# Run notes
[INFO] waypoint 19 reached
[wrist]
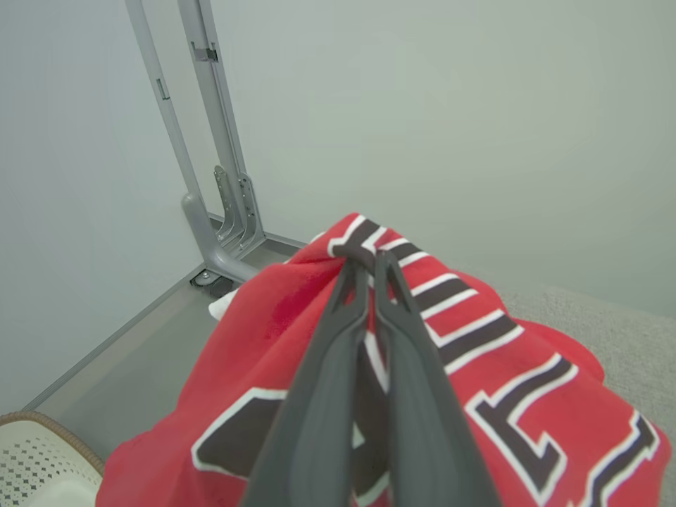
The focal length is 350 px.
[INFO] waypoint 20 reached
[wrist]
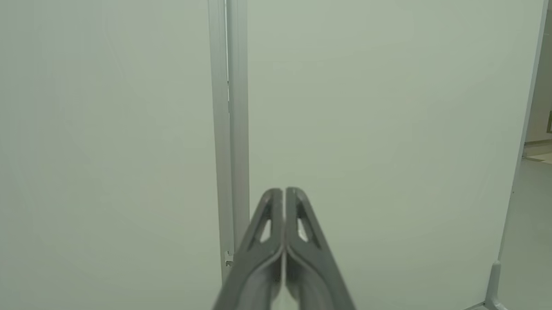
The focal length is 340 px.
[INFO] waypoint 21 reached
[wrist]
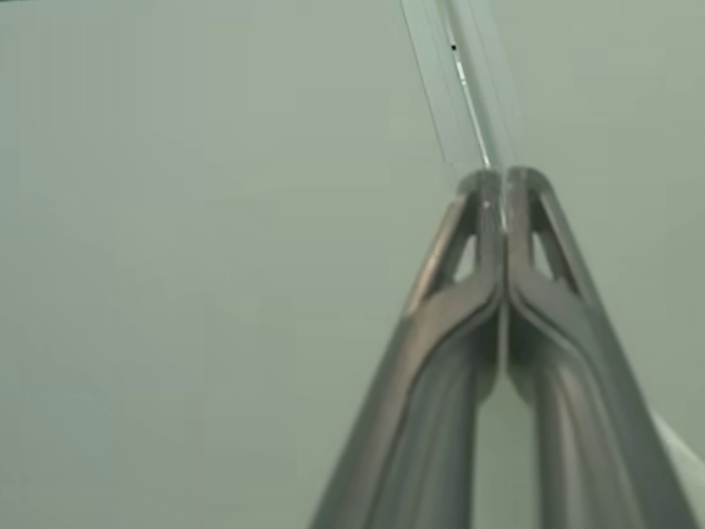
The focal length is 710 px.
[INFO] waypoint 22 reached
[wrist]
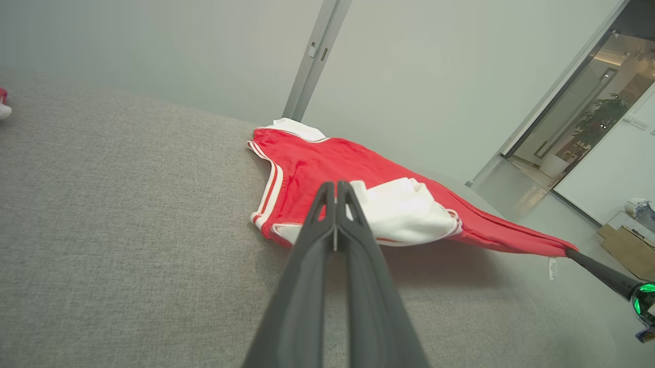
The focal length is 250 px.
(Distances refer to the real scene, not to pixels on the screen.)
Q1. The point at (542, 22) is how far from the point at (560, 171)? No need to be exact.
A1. Looks like 414 cm.

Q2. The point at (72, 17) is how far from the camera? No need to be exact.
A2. About 50 cm.

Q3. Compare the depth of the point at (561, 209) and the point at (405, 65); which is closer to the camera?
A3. It looks like the point at (405, 65) is nearer.

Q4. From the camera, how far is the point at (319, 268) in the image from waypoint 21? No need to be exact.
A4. 45 cm or so.

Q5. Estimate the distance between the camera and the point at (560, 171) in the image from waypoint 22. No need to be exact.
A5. Around 376 cm.

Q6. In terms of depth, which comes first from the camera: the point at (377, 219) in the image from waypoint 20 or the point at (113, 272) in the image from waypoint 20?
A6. That's the point at (113, 272) in the image from waypoint 20.

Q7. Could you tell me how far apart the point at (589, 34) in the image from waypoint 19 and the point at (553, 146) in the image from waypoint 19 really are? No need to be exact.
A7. They're about 14 cm apart.

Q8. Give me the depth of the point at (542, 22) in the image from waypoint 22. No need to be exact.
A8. 82 cm from the camera.

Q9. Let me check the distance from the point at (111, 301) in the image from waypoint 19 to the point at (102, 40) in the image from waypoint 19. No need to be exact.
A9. Looks like 42 cm.

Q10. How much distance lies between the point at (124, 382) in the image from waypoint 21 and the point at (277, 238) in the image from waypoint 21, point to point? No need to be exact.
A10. Best guess: 11 cm.

